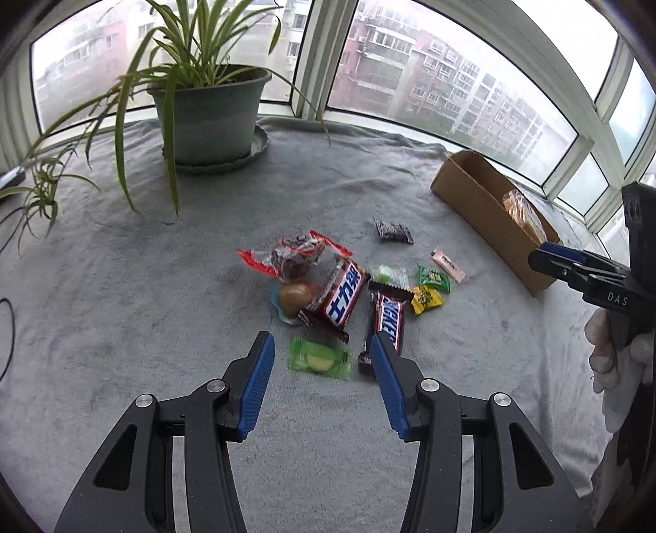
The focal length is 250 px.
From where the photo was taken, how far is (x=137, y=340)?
148 millimetres

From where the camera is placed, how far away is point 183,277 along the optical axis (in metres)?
0.188

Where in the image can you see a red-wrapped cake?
[293, 254]

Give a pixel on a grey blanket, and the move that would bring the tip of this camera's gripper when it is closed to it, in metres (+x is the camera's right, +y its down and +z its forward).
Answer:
[123,287], offset (-0.171, -0.022, 0.036)

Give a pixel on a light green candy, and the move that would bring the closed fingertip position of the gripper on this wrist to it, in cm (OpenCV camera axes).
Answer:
(322,361), offset (-0.1, 2.9, 4.5)

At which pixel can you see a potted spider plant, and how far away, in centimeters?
(209, 107), 19.1 centimeters

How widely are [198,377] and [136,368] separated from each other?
0.051m

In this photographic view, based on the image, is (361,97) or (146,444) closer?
(146,444)

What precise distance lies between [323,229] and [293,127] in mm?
235

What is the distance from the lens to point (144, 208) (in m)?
0.217

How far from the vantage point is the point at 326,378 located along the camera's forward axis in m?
0.171

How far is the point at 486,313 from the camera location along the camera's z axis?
0.795 ft

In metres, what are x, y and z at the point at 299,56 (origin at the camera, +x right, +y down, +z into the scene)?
(-0.040, -0.362, 0.305)

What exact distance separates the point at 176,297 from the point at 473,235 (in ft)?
1.226

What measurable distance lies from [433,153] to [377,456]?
51.2 centimetres

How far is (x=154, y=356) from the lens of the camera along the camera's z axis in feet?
0.479

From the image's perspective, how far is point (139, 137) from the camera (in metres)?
0.287

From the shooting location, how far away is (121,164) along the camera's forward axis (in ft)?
0.491

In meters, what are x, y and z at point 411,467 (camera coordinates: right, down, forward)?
(0.067, 0.147, 0.140)

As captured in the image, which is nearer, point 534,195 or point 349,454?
point 349,454
